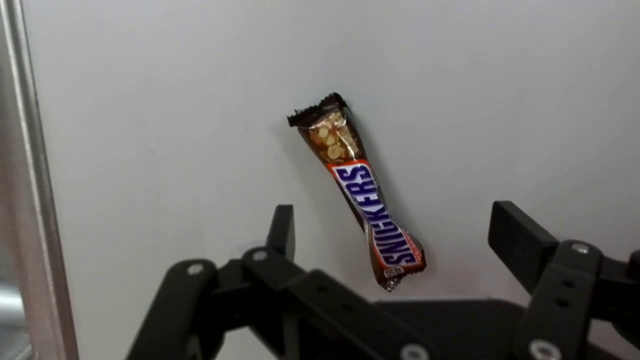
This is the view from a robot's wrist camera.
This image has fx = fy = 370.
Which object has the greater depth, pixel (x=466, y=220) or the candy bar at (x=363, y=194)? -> Pixel (x=466, y=220)
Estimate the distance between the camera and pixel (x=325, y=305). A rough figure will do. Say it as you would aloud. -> Nine centimetres
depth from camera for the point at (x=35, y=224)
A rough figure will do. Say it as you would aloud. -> Twenty-six centimetres
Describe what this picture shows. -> A wrapped Snickers bar lies on a plain pale surface, with the black fingers of a gripper reaching in from the bottom of the view.
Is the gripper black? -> Yes, it is.
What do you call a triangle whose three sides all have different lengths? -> It is called a scalene triangle.
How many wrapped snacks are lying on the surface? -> Just one.
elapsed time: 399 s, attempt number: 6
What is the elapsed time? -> 399 s
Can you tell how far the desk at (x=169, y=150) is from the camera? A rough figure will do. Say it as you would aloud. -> Twenty-four centimetres
